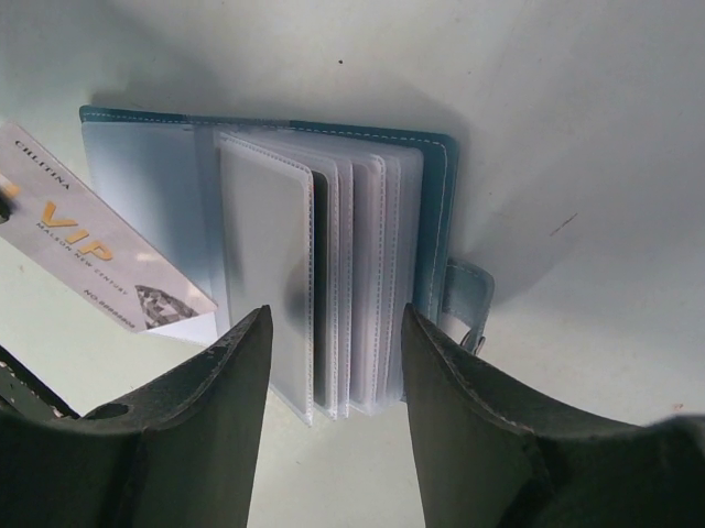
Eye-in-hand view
Q1. What's the z-distance of pixel (94, 345) from the camera?
A1. 27.1 cm

Q2. From where the camera stands, is pixel (379, 453) or pixel (598, 336) closer?
A2. pixel (598, 336)

Q3. Let me know the depth of pixel (74, 237).
A3. 15.3 cm

Q4. I want to know how far pixel (696, 340) is from the camera.
A4. 14.1 cm

Q5. Where along the depth axis is pixel (633, 382), counting from the camera?
A5. 15.4 cm

Q6. Looking at this photo, what's the depth of pixel (410, 58)?
A6. 14.1 cm

